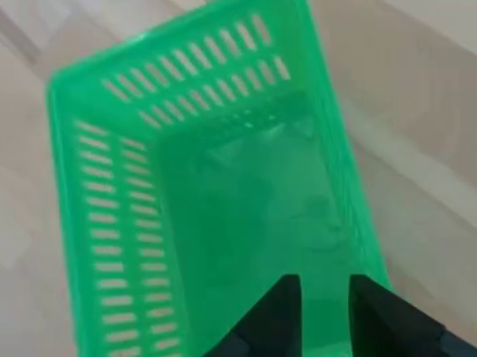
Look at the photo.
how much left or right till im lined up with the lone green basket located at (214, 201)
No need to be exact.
5 cm left
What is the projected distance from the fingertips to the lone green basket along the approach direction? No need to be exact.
Around 9 cm
